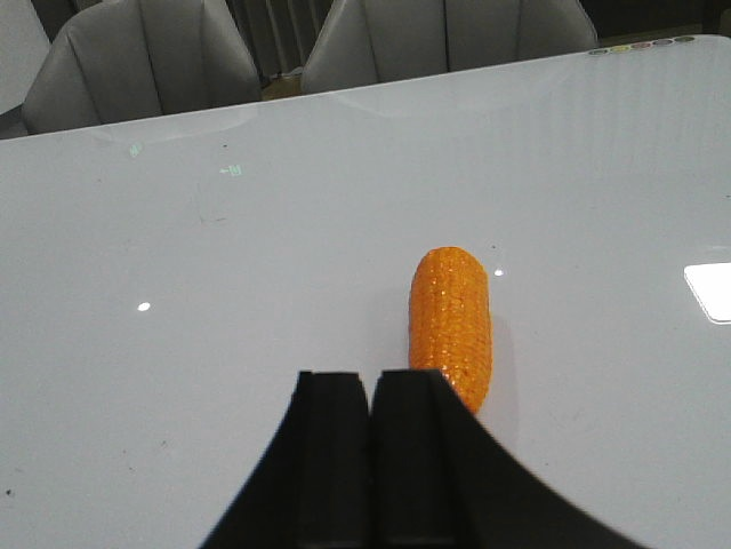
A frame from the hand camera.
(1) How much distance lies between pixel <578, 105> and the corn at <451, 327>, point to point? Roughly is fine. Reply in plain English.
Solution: Pixel <578, 105> and the corn at <451, 327> are 444 mm apart.
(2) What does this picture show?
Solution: A black gripper is in front of a white table with an orange, corn-like object on it and grey chairs behind.
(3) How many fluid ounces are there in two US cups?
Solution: 16 fluid ounces
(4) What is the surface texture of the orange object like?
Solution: Bumpy, like corn kernels
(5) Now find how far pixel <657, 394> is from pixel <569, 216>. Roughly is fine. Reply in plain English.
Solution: The 3D distance between pixel <569, 216> and pixel <657, 394> comes to 187 mm.
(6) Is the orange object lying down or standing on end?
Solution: It is lying down.
